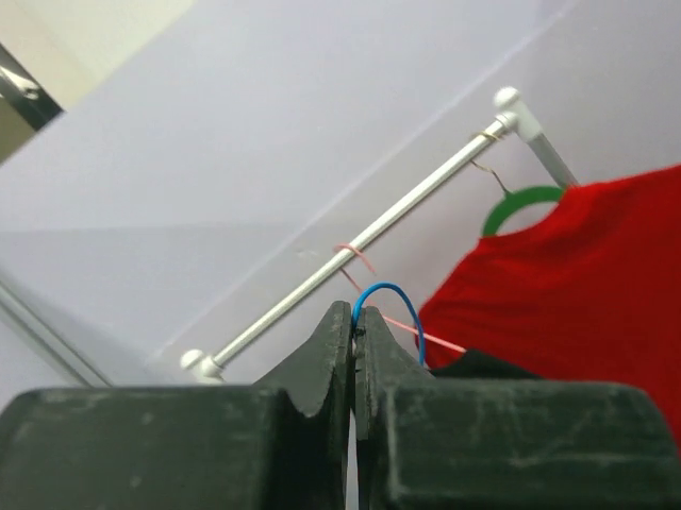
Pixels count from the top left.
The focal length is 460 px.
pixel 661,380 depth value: 557 millimeters
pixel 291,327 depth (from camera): 700 millimeters
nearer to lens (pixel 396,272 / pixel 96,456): Pixel 96,456
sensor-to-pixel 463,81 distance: 696 millimeters
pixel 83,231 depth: 689 millimeters
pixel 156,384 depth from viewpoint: 725 millimeters
